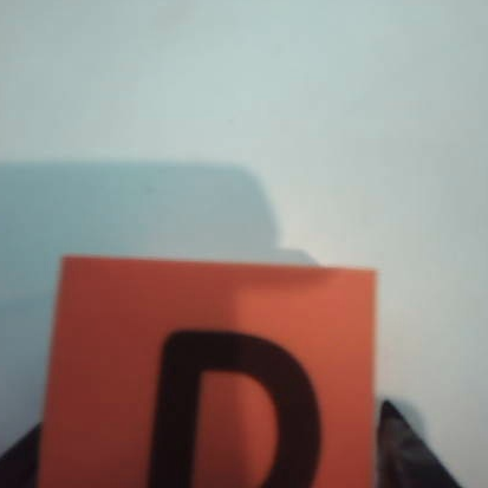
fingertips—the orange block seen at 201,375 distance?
2 cm
